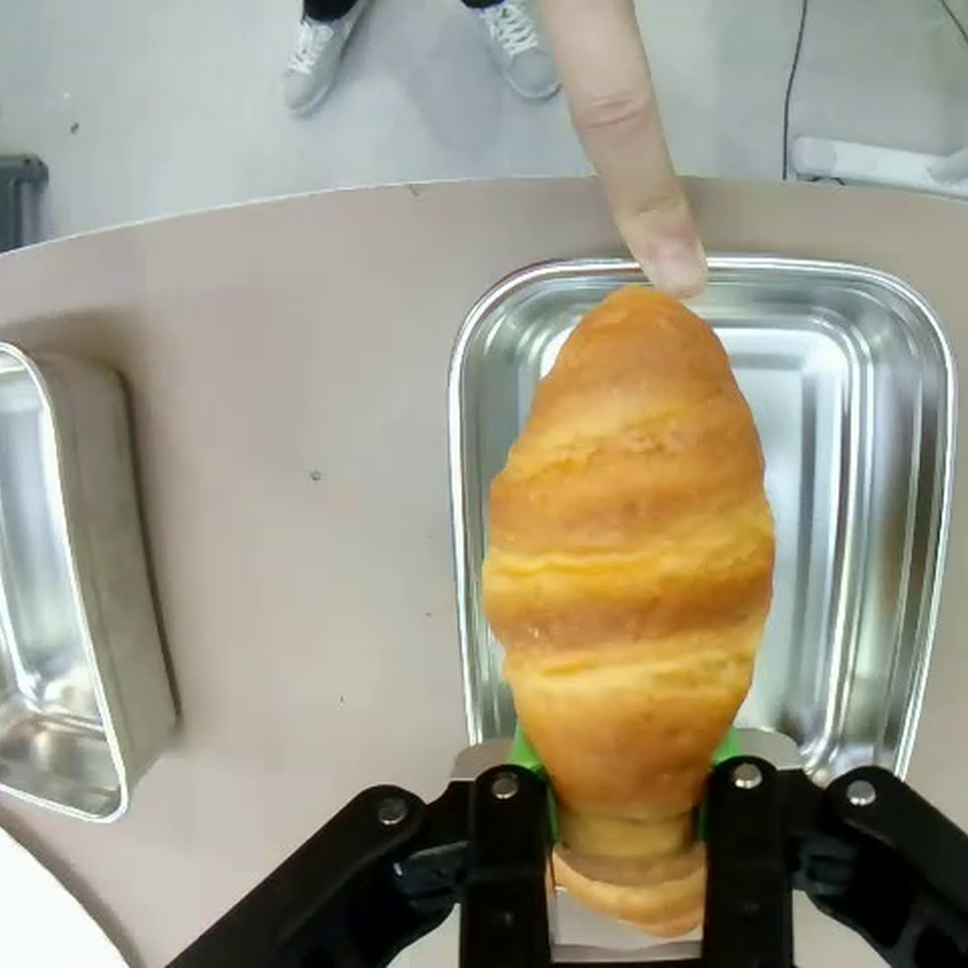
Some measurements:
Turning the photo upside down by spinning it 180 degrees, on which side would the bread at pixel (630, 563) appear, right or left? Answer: Left
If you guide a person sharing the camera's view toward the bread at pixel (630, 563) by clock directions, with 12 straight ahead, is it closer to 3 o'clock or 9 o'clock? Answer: 3 o'clock
